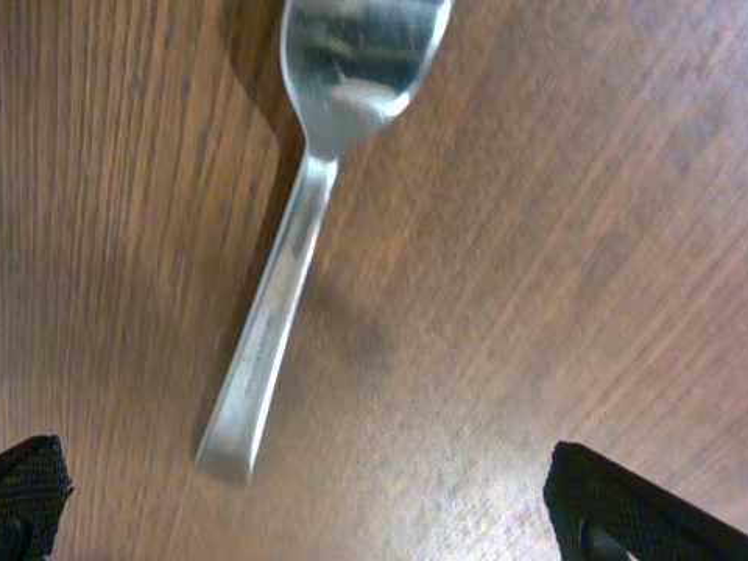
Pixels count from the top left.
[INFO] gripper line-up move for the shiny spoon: right 0 inches, then up 3 inches
